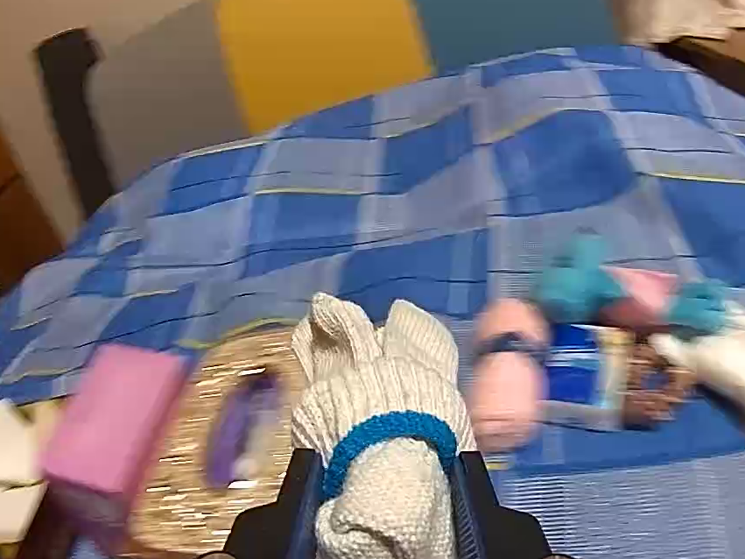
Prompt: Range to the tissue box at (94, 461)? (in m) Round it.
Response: 0.25 m.

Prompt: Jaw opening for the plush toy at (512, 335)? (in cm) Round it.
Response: 5 cm.

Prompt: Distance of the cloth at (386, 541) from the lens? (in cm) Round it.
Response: 10 cm.

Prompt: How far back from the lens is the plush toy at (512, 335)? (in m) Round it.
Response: 0.36 m.

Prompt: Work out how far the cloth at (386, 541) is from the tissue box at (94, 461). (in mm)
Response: 215 mm.

